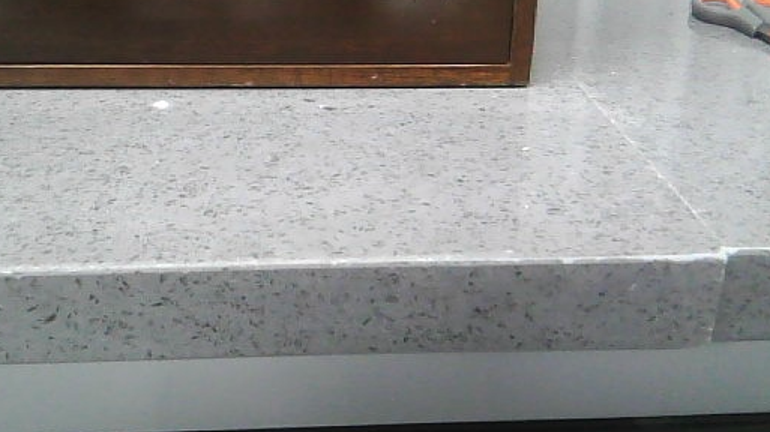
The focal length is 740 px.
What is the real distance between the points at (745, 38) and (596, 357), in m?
0.317
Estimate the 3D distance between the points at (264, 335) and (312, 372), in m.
0.040
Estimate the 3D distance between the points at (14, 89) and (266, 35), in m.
0.149
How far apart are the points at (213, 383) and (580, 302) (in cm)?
14.7
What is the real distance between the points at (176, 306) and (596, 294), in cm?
15.0
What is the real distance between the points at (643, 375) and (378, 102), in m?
0.202
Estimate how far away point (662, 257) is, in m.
0.262
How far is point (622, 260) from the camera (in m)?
0.261
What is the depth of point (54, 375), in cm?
29.2
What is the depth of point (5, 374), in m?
0.290
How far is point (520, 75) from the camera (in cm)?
41.4
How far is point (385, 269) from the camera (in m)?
0.259
